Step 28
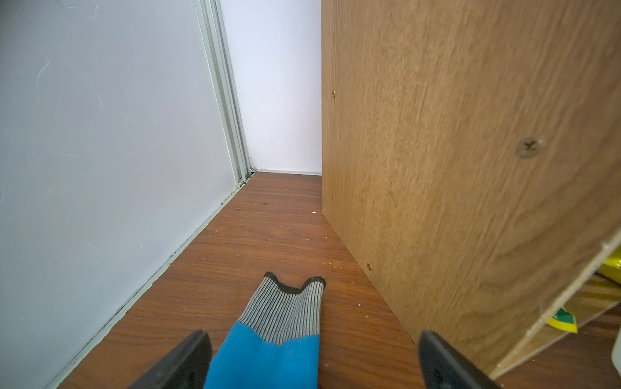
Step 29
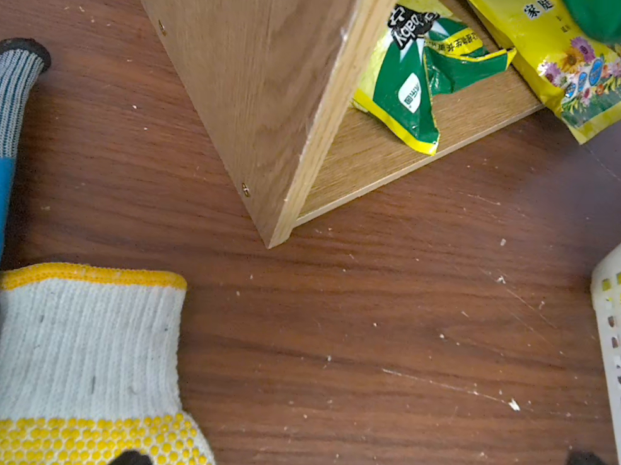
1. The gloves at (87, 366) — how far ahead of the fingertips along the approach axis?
Something like 6.5cm.
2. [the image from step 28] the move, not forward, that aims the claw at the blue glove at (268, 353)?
Shift it 3.2cm left and 8.5cm down.
